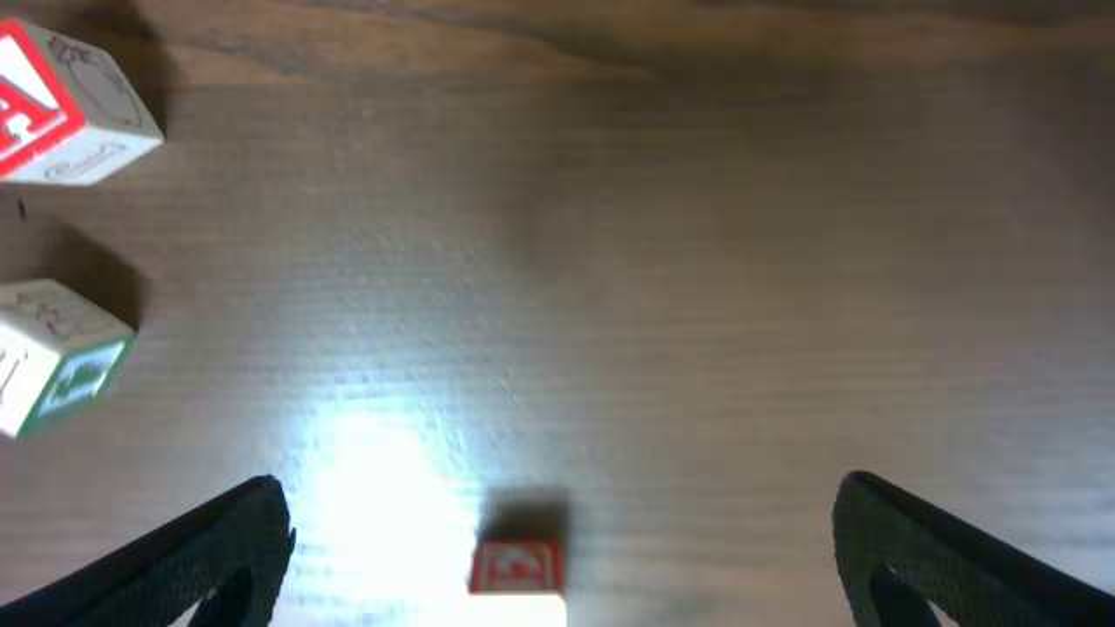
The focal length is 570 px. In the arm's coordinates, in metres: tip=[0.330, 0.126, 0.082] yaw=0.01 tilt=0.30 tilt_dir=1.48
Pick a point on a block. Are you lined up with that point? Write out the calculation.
Block: at (79, 129)
Going straight down, the gripper lands at: (544, 379)
Error right in the image: about -0.116 m
Error up in the image: about 0.073 m
Image right, in the arm's axes = (cos(yaw), sin(yaw)) = (cos(0.01), sin(0.01)) = (1.000, 0.010)
Image up, in the arm's axes = (-sin(yaw), cos(yaw)) = (-0.010, 1.000)
Move = error right * image right + error up * image up = -0.116 * (1.000, 0.010) + 0.073 * (-0.010, 1.000) = (-0.117, 0.072) m
Goal = tip + move = (0.330, 0.126) + (-0.117, 0.072) = (0.213, 0.198) m
Distance to move = sqrt((-0.117)^2 + 0.072^2) = 0.137 m
Lined up (within 0.02 m)? 0.137 >= 0.02, so no
